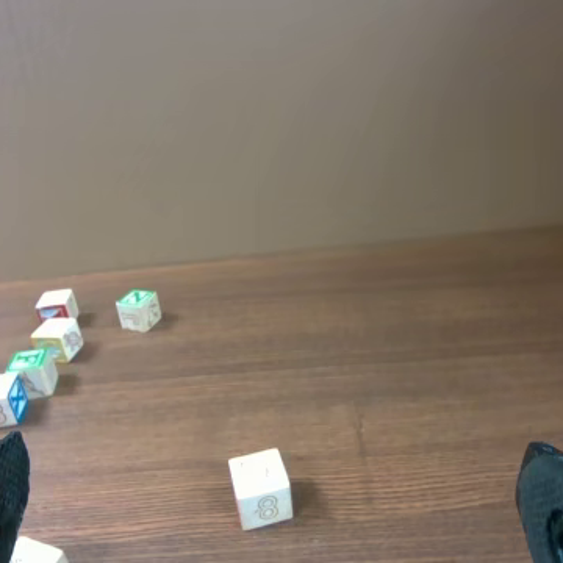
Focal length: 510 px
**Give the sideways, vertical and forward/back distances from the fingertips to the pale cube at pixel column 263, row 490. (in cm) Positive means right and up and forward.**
-0.6, -15.0, 13.4

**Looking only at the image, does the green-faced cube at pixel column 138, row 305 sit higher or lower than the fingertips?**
higher

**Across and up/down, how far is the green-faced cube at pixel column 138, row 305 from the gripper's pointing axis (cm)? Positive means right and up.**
-13.1, -15.2

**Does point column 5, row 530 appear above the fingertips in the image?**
no

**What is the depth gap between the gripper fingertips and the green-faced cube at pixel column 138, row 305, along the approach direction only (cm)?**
35.8

